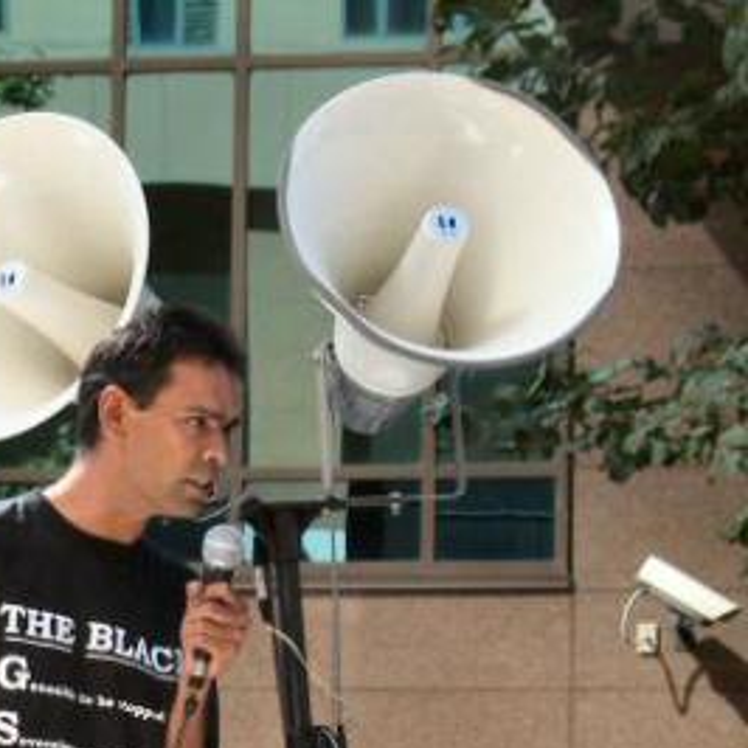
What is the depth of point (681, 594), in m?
17.040
